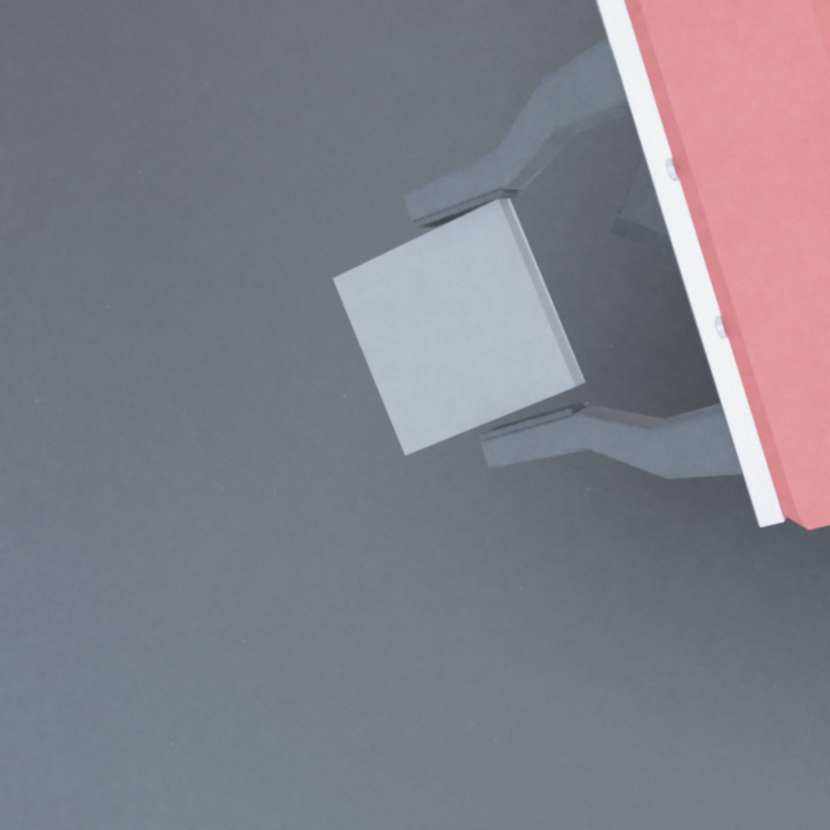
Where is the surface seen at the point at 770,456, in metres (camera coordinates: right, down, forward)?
(0.073, 0.009, 0.278)

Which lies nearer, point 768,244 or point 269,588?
point 768,244

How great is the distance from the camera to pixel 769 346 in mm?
273

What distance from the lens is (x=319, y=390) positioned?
1298 millimetres

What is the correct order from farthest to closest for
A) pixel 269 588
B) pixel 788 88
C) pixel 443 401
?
pixel 269 588, pixel 443 401, pixel 788 88

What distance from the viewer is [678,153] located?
276mm

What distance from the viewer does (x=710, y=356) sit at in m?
0.284

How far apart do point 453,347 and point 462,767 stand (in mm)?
975

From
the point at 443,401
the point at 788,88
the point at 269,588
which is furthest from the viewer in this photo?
the point at 269,588

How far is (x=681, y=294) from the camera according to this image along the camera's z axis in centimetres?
131.0

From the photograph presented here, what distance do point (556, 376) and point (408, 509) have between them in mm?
975

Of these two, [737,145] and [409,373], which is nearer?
[737,145]

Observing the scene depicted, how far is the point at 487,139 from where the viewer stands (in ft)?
4.406

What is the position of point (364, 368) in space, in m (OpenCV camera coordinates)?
(-0.048, -0.044, 1.301)

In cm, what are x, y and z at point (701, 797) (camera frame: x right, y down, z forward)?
(25.8, 34.4, 122.1)

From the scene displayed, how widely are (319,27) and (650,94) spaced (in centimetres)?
114.4

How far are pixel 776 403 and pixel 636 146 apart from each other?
1.106 metres

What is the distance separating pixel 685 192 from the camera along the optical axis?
0.913ft

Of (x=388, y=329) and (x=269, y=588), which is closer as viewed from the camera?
(x=388, y=329)

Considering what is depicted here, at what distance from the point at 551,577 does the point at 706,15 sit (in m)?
1.020

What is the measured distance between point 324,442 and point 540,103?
1.006 m

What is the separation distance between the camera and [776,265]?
0.887 feet

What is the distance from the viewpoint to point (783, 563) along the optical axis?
125.9cm
